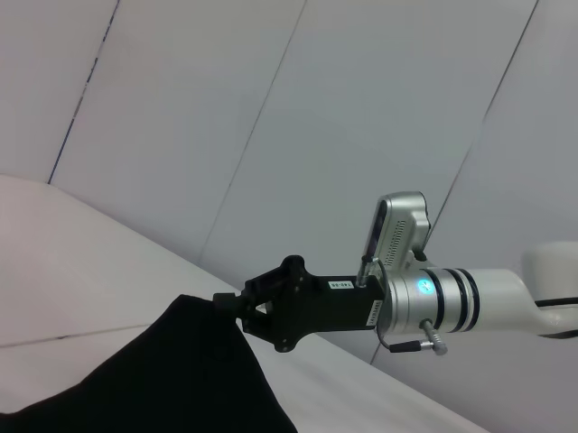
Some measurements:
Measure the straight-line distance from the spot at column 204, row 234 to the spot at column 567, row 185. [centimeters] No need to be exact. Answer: Somewhere around 62 cm.
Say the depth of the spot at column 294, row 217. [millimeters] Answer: About 978 mm from the camera.
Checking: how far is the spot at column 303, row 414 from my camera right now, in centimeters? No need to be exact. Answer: Maybe 60 cm.
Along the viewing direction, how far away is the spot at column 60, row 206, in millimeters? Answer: The spot at column 60, row 206 sits about 1025 mm away.
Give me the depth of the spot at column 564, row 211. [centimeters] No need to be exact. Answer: 83 cm from the camera.
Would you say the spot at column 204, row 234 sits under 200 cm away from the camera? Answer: Yep
